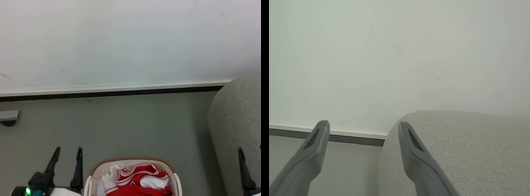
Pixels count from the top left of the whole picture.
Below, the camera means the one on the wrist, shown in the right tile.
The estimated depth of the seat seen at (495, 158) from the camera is 12.0 in.
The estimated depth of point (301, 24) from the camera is 21.4 in.
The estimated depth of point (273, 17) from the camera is 20.5 in.
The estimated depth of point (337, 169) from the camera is 24.7 in.
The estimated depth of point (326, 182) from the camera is 22.2 in.
